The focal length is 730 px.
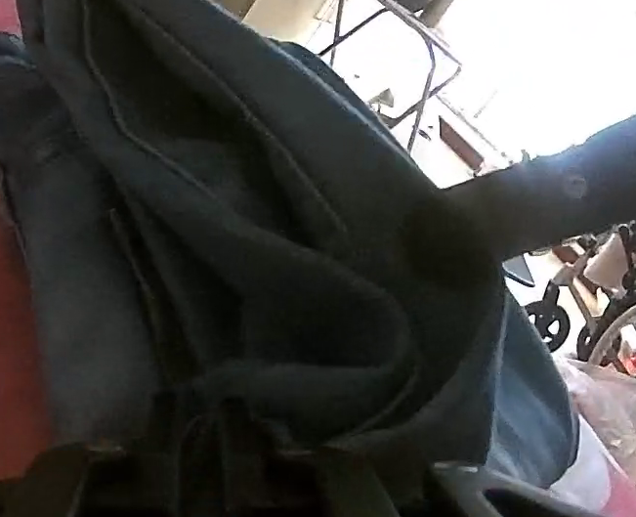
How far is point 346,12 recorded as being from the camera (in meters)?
2.057

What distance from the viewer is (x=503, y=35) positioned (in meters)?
2.799

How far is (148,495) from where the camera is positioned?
0.297 ft

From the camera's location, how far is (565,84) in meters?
2.740

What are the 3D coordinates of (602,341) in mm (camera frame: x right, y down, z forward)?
(688, 196, 1669)

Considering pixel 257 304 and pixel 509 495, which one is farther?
pixel 257 304

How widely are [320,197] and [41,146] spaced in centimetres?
9.5

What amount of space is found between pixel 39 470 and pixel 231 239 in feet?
0.293

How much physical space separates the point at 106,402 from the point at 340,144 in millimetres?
83

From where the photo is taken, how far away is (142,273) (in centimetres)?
18.6

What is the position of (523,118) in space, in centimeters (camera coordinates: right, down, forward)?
(83.3, -54.9, 283.8)

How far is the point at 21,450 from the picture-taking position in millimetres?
161

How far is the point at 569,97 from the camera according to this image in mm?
2742

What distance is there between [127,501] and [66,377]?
0.089m

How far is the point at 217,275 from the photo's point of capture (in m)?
0.177

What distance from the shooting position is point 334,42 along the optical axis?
2.086m

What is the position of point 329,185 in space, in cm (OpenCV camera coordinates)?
(0.3, -1.7, 17.4)

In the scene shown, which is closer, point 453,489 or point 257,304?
point 453,489

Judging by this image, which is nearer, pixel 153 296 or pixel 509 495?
pixel 509 495

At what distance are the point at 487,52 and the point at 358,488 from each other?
294.1 cm

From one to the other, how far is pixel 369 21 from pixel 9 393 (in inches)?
82.77
